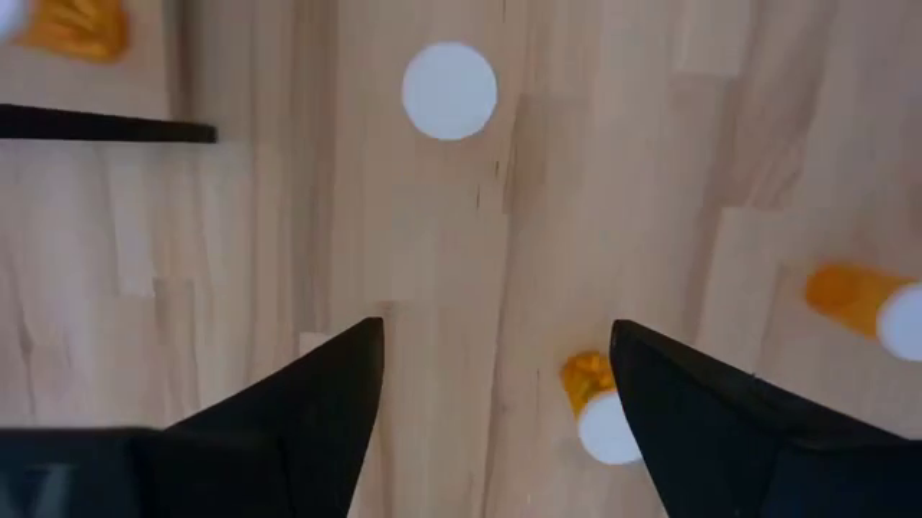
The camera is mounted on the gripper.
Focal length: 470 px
Query: Would sliding the white cap near x=450, y=78 a little rightward in the image bring it nearer to the bottle near x=72, y=28?
Result: no
Query: If a robot misplaced the bottle near x=72, y=28 onto the white cap near x=450, y=78's location, which direction in the image fixes it, left or right?
Result: left
